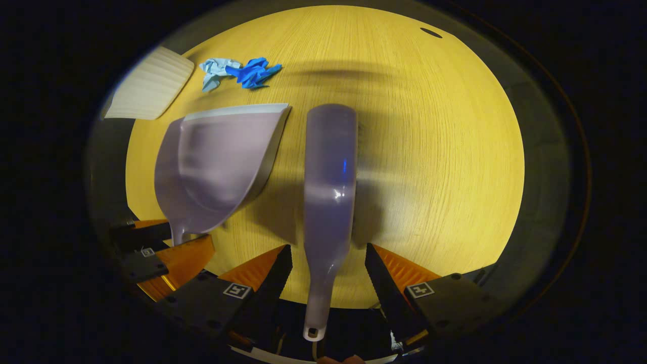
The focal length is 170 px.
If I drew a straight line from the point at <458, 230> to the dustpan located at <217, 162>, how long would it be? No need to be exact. 32 centimetres
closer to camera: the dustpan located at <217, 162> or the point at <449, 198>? the point at <449, 198>
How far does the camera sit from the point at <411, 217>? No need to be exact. 15 centimetres
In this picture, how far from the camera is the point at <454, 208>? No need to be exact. 14 centimetres
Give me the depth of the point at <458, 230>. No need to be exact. 14 centimetres
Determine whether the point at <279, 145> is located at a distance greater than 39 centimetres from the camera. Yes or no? no
